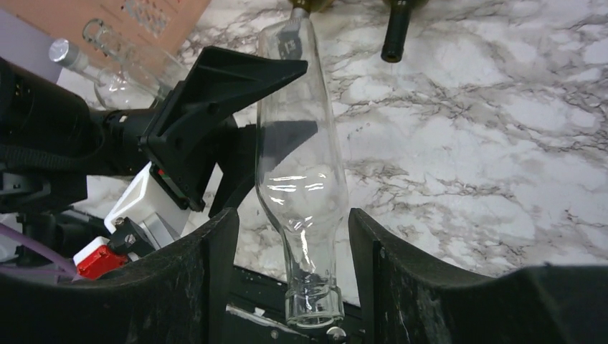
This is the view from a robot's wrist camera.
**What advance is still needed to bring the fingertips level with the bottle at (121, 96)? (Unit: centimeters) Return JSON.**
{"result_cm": 30.5}

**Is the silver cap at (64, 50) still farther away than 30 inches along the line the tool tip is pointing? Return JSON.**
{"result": false}

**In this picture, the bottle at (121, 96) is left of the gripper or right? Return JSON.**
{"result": "left"}

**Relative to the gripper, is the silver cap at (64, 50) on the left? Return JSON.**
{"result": true}

